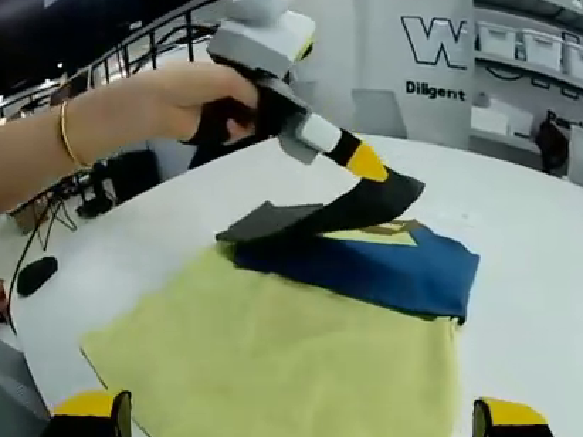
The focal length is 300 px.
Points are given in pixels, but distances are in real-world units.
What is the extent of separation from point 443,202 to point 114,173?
2.75m

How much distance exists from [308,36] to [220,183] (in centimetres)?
51.9

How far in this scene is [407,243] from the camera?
1.295 feet

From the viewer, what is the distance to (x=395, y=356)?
0.770ft

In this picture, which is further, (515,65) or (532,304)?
(515,65)

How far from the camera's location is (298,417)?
0.19 metres

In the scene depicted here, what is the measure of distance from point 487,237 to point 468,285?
0.16 m

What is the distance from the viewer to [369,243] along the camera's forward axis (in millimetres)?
402

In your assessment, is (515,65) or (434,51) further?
(434,51)

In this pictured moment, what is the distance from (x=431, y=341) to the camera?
243mm

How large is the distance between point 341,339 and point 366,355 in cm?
2.9

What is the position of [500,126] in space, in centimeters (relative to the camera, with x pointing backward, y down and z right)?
(-159.2, -67.3, 137.4)

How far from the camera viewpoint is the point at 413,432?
167 millimetres

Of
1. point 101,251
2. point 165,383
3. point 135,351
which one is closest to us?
point 165,383

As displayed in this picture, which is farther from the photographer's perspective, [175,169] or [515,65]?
[175,169]

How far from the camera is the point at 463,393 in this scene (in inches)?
7.44

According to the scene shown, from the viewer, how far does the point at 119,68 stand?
463.9 cm

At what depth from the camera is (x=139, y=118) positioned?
18.5 centimetres

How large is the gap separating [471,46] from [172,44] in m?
4.26

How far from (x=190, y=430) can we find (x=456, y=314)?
0.880 feet

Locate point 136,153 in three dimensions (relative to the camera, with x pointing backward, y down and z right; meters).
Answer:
(-2.383, -0.618, -1.365)

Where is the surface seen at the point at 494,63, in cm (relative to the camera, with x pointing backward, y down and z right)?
(-181.5, -136.9, 163.4)

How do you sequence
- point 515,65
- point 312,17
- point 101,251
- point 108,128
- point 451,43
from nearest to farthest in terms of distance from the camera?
1. point 108,128
2. point 101,251
3. point 515,65
4. point 451,43
5. point 312,17
